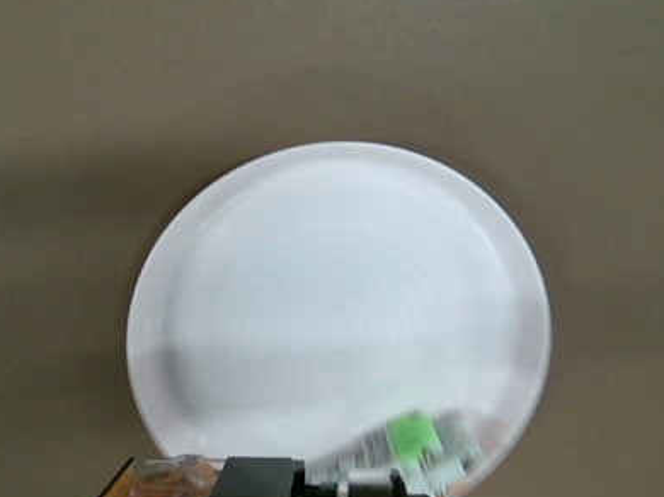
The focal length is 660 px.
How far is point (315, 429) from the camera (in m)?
0.310
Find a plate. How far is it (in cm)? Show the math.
Position in the image: (343, 286)
Edges: (138, 281), (548, 337)
Apparent size = √((548 - 138)² + (337 - 281)²) = 414 px
Real size ≈ 17.8 cm
Depth = focal length · real size / apparent size = 660 · 17.8 / 414 = 28.4 cm
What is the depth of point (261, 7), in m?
0.259
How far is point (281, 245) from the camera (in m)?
0.284
